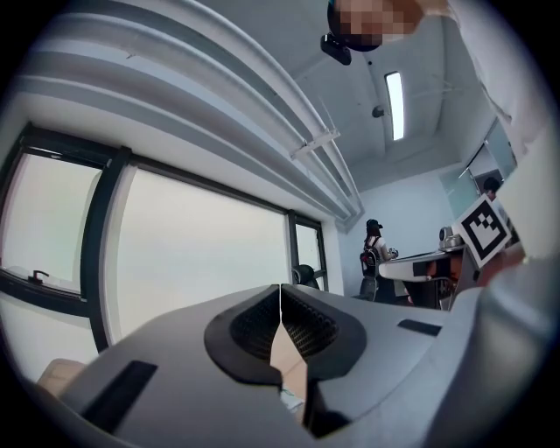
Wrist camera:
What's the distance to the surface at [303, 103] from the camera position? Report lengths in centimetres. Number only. 61
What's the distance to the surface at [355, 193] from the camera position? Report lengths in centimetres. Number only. 188
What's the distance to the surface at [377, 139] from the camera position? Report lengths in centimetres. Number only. 225
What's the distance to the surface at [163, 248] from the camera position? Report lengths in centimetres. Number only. 65
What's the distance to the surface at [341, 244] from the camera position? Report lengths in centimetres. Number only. 243
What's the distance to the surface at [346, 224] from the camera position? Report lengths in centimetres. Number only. 312
